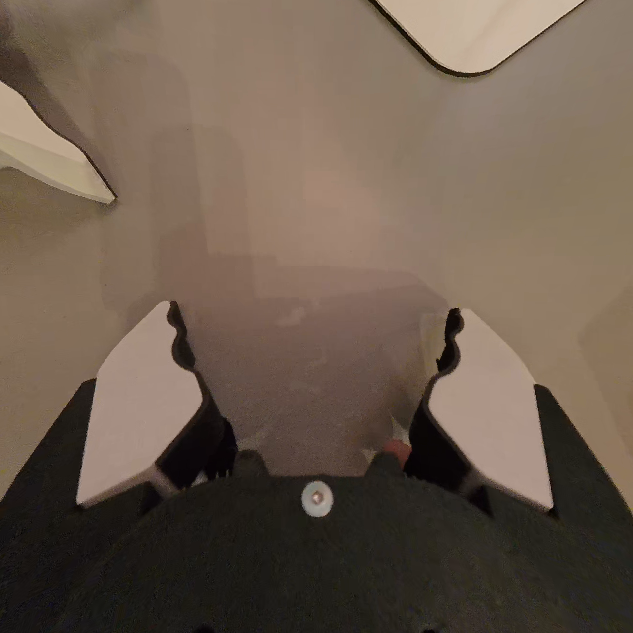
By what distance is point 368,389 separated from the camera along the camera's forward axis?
0.437 feet

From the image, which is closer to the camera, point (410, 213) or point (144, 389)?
point (144, 389)

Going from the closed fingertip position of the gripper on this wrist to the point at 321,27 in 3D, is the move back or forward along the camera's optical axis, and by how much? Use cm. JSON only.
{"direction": "forward", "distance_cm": 1.9}

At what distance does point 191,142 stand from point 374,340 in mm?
148

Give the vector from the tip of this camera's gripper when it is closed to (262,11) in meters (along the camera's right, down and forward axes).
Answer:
(-0.033, -0.175, 0.018)

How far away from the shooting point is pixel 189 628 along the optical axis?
3.6cm

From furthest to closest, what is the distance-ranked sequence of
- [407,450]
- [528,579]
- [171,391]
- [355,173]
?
[355,173]
[407,450]
[171,391]
[528,579]

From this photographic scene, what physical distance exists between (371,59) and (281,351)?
0.18m

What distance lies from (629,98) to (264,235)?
0.785ft

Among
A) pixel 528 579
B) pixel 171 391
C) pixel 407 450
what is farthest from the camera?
pixel 407 450

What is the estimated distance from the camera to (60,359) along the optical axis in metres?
0.13

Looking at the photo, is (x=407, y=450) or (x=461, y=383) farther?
(x=407, y=450)

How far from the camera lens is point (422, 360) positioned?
136 millimetres

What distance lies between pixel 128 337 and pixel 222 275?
0.183 ft

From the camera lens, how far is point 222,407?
5.07 inches

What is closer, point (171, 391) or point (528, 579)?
point (528, 579)

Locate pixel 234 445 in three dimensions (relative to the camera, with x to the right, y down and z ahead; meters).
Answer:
(-0.039, 0.061, 0.126)

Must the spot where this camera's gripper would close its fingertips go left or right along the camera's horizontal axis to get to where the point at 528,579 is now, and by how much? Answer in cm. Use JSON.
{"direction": "right", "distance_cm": 3.2}

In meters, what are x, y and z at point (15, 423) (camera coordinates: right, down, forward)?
(-0.139, 0.049, 0.123)

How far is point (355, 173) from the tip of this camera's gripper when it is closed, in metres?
0.07

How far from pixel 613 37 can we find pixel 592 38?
0.01 m

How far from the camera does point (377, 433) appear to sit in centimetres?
13.0

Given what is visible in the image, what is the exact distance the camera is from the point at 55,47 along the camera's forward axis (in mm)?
151

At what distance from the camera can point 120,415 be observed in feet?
0.22

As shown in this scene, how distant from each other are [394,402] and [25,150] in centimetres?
19.3

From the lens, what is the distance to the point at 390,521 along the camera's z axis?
47mm

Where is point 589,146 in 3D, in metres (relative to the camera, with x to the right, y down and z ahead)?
(0.162, -0.101, 0.158)
